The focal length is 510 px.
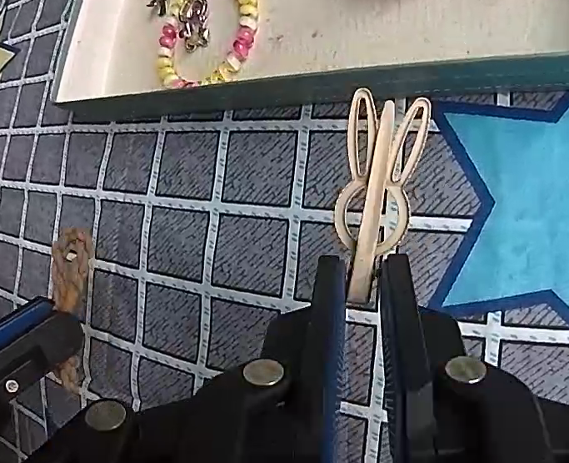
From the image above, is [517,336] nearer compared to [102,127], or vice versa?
[517,336]

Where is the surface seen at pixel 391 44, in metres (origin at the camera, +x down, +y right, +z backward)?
(-0.077, 0.044, -0.201)

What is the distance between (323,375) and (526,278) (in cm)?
11.9

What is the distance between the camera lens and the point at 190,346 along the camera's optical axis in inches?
9.53

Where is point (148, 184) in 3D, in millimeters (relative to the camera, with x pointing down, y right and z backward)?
(-23, -71, -263)

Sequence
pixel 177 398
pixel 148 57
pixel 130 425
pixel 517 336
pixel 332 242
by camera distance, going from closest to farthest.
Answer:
pixel 130 425
pixel 517 336
pixel 332 242
pixel 177 398
pixel 148 57

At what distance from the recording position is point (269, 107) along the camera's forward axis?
9.02 inches

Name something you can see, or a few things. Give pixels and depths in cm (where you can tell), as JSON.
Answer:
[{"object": "tray", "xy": [372, 79]}, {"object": "beaded bracelet", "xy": [210, 29]}, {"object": "beige rabbit-shaped hair clip", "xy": [382, 179], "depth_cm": 13.0}]

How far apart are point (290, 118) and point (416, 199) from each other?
2.71 inches

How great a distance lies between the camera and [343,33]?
8.34 inches

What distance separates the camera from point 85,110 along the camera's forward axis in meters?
0.26

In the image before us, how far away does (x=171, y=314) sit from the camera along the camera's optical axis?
250 millimetres

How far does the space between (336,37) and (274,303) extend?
11.9 cm

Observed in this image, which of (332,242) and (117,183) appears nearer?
(332,242)

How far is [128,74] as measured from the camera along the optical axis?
0.918 feet

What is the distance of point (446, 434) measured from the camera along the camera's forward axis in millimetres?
70

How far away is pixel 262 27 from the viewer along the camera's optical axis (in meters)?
0.23

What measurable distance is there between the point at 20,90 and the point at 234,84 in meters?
0.24
